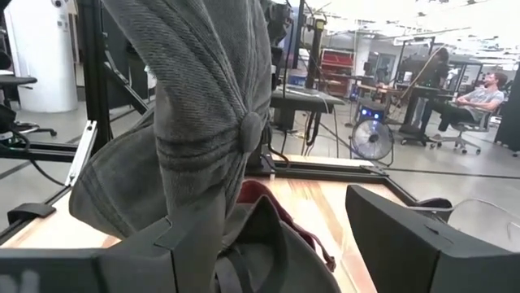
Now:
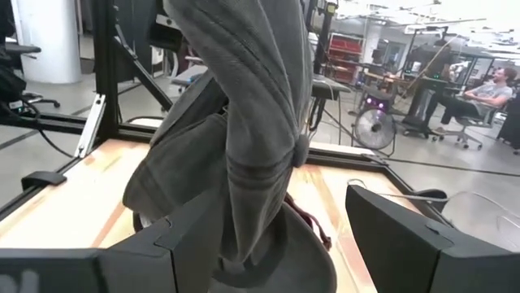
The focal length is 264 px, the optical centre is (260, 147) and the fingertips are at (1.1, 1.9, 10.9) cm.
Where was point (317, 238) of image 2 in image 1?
[319, 258]
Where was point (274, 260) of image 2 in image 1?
[276, 286]
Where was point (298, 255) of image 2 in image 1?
[300, 277]
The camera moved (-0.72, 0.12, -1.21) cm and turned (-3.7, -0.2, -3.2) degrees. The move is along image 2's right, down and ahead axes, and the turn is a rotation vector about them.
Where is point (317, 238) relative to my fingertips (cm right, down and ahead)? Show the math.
Same point in image 1: (319, 258)
Lens distortion: small
Corrected for the turn = (319, 258) rotated by (3.7, 0.2, 3.2) degrees = (313, 242)
Shift in x = 313 − 317 = -4 px, too small to triangulate
Estimated depth ≈ 33.5 cm
Right of the camera = (x − centre x) × depth ÷ focal length = (317 − 260) × 33.5 ÷ 264 = 7.2 cm
Down from the camera = (y − centre y) × depth ÷ focal length = (238 − 147) × 33.5 ÷ 264 = 11.5 cm
Offset = (right, down, depth) − fingertips = (7.2, 11.5, 33.5) − (1.1, 1.9, 10.9) = (6.1, 9.6, 22.6) cm
Between the fingers? no
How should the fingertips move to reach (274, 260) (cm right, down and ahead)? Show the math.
Same point in image 1: (276, 286)
Lens distortion: small
Corrected for the turn = (276, 286) rotated by (3.7, 0.2, 3.2) degrees = (269, 266)
Shift in y = 266 − 260 = 6 px, too small to triangulate
Estimated depth ≈ 33.9 cm
Right of the camera = (x − centre x) × depth ÷ focal length = (274 − 260) × 33.9 ÷ 264 = 1.8 cm
Down from the camera = (y − centre y) × depth ÷ focal length = (260 − 147) × 33.9 ÷ 264 = 14.5 cm
Offset = (right, down, depth) − fingertips = (1.8, 14.5, 33.9) − (1.1, 1.9, 10.9) = (0.7, 12.6, 23.0) cm
Between the fingers? no
